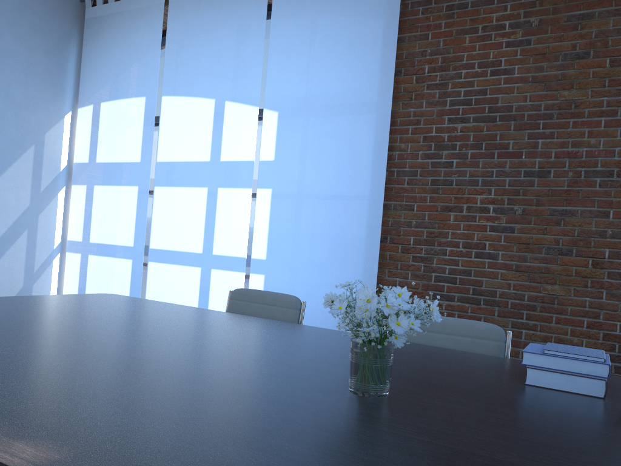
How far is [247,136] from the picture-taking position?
15.9ft

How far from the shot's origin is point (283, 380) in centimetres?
150

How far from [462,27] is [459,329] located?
2.60m

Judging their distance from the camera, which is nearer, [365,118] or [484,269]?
[484,269]

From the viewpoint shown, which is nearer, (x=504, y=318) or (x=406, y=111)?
(x=504, y=318)

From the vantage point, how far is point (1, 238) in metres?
5.49

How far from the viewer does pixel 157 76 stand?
17.8 feet

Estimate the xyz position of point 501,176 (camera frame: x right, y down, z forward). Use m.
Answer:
(1.36, -0.56, 3.83)

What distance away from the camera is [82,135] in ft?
19.6

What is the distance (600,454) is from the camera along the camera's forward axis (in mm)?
1108

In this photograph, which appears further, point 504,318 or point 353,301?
point 504,318

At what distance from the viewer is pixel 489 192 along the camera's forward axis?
3866 mm

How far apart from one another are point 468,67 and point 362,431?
3.50 metres

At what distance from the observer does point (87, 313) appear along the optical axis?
7.99ft

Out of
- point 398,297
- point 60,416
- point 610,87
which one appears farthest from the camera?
point 610,87

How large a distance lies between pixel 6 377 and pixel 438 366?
1.33m

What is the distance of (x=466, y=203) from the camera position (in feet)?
12.9

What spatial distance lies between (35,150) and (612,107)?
5.39 m

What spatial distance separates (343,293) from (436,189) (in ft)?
8.88

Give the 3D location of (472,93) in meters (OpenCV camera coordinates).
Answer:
(1.19, -1.19, 3.95)

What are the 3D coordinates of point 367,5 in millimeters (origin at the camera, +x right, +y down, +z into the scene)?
(455, -1999, 4310)

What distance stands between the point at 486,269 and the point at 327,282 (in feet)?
4.10

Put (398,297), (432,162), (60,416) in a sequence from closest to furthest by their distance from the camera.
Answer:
(60,416), (398,297), (432,162)
